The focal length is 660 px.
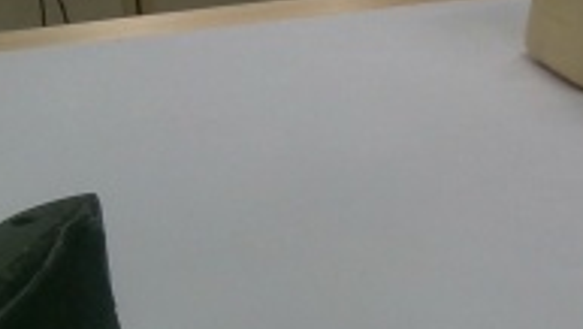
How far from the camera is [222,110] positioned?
37.4 cm

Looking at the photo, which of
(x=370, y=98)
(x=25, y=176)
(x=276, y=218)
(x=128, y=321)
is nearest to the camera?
(x=128, y=321)

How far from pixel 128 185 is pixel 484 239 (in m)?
0.164

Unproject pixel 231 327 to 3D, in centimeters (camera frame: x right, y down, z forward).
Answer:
(-2.1, 5.9, 23.8)

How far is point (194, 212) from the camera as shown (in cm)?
29.4

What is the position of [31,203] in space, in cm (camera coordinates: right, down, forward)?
(-11.3, 1.7, 29.8)

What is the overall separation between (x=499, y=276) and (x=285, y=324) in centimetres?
9.1

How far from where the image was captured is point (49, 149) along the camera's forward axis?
0.336 m

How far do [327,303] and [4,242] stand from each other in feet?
0.600

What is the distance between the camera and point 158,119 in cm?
36.4

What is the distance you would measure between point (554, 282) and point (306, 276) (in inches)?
3.99

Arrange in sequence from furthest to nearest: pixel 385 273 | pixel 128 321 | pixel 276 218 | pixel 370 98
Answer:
pixel 370 98, pixel 276 218, pixel 385 273, pixel 128 321

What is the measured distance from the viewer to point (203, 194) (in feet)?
1.003

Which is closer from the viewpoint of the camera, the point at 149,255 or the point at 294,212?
the point at 149,255

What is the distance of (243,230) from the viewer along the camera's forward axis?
0.285 meters

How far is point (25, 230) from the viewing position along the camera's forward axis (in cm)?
7.9

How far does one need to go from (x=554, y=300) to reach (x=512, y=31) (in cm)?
29.5

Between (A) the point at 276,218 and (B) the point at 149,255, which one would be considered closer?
(B) the point at 149,255

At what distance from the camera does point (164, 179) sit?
1.036ft

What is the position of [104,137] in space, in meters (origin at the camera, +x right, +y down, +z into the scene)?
(-0.095, -0.014, 0.346)

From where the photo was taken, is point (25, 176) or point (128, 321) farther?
point (25, 176)

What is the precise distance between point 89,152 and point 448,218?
17.8 centimetres

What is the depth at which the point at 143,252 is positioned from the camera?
0.272 meters
